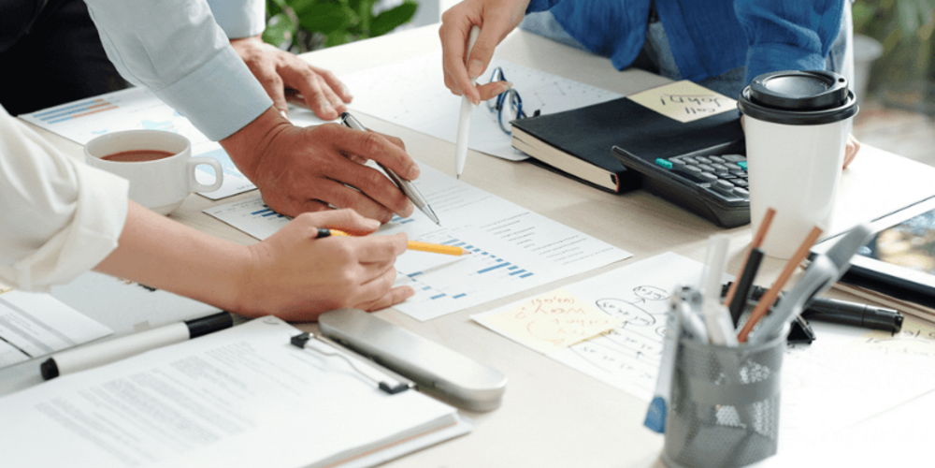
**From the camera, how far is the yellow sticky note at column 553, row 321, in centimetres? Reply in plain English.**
That's 86.4 centimetres.

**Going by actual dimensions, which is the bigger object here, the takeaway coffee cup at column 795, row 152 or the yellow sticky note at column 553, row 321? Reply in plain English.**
Looks like the takeaway coffee cup.

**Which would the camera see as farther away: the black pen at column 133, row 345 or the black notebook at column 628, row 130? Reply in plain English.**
Farther: the black notebook

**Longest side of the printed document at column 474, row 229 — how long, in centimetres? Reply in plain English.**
About 30.9 centimetres.

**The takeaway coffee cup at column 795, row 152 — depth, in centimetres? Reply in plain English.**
It's roughly 90.6 centimetres from the lens.

